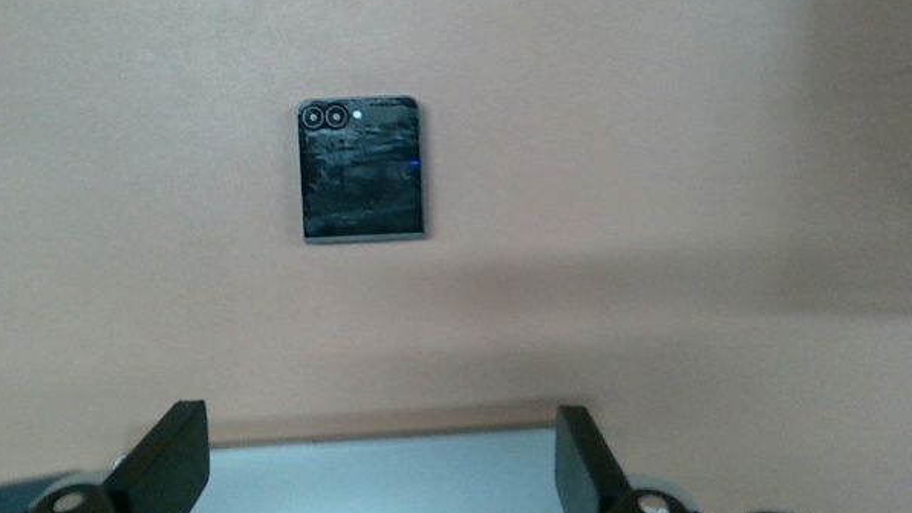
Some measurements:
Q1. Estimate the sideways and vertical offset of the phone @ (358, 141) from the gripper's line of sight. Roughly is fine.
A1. Shift it 3 centimeters to the left and 7 centimeters up.

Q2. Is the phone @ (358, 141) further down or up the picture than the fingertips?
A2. The phone @ (358, 141) is further up in the picture.

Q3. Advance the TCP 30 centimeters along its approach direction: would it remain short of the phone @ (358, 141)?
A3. No

